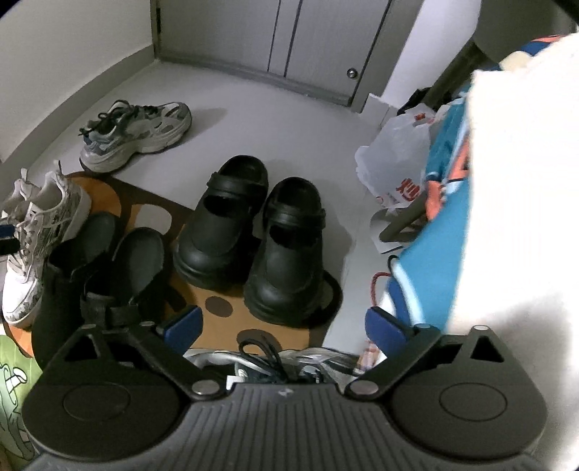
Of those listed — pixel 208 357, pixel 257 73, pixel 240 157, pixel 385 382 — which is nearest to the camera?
pixel 385 382

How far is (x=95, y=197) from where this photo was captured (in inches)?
16.60

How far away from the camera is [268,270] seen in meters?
0.343

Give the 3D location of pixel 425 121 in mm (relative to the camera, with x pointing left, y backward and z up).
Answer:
(-218, -361, 200)

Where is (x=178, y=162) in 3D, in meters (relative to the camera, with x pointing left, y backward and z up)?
(0.225, -0.495, 0.170)

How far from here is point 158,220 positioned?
1.397 feet

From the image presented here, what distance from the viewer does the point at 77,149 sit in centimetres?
47.0

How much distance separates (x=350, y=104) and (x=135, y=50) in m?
0.754

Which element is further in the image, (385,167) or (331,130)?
(331,130)

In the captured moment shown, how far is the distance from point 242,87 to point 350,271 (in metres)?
0.579

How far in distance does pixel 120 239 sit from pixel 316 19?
65.5cm

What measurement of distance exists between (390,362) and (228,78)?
0.824 m

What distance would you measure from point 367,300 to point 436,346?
36.9 centimetres

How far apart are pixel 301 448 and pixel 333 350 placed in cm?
36.4

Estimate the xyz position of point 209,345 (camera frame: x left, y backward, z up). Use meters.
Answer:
(0.114, -0.353, -0.141)

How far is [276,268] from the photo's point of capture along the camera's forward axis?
341 millimetres

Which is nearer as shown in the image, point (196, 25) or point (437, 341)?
point (437, 341)

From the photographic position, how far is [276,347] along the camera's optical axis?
368 mm

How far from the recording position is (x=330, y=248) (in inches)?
18.37

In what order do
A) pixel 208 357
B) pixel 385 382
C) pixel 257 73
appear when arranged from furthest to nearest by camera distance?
pixel 257 73
pixel 208 357
pixel 385 382

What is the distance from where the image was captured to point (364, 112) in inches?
25.85

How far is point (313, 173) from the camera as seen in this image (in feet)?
1.769

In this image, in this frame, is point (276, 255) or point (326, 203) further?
point (326, 203)
